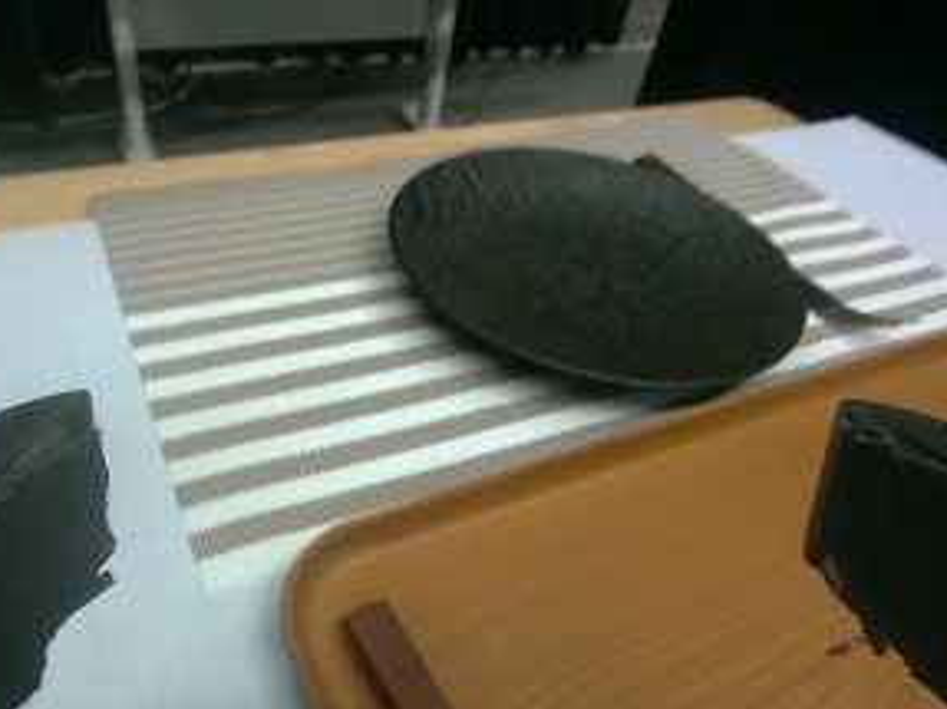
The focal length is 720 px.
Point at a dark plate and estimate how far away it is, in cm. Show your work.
Location: (592, 268)
Endpoints: (392, 207), (800, 329)
Apparent span = √((800 - 392)² + (329 - 207)²) = 426 px
Physical span ≈ 20.3 cm
Depth = focal length × physical span / apparent span = 720 × 20.3 / 426 = 34.3 cm
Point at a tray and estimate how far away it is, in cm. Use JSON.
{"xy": [648, 657], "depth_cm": 22.4}
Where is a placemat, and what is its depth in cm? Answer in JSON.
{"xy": [334, 413], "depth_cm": 29.1}
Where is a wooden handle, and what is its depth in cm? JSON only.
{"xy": [397, 667], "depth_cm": 20.8}
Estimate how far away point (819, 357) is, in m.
0.350
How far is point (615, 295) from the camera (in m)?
0.358
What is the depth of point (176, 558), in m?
0.237
